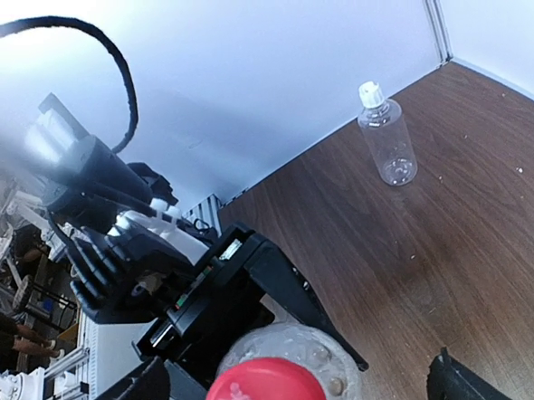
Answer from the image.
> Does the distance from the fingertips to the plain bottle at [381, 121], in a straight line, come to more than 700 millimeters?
no
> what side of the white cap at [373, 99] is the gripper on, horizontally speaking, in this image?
left
